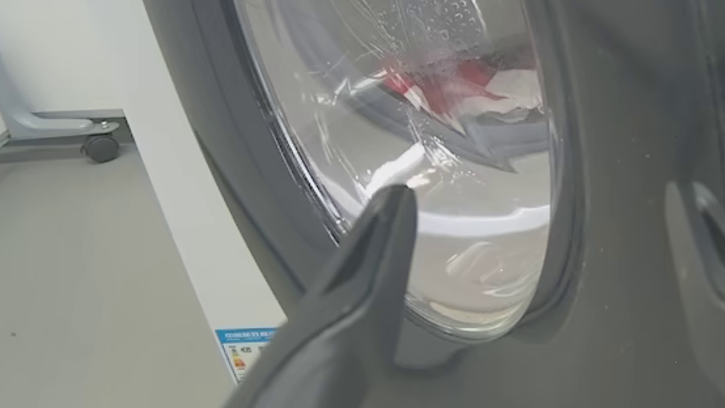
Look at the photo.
Query: Roughly how much farther back than the spot at (x=70, y=285) is the spot at (x=66, y=119)?
(a) 0.136 m (b) 0.221 m (c) 0.359 m
Result: (c)
Query: Roughly how much farther back than the spot at (x=25, y=253) is the spot at (x=98, y=152)?
(a) 0.234 m (b) 0.155 m (c) 0.354 m
Result: (a)
Query: Roughly how much farther back than the spot at (x=114, y=324) is the spot at (x=110, y=135)?
(a) 0.677 m (b) 0.366 m
Result: (b)
Query: Where along the depth axis is the spot at (x=72, y=232), counting from the camera?
(a) 0.966 m (b) 1.907 m
Result: (a)
Query: Next, the distance between the spot at (x=72, y=232) and the spot at (x=110, y=135).
(a) 1.010 m (b) 0.520 m (c) 0.268 m
Result: (c)
Query: How far would I have to move to get from the spot at (x=70, y=285) to the spot at (x=98, y=152) in a straight line?
(a) 0.352 m (b) 0.163 m
Result: (a)
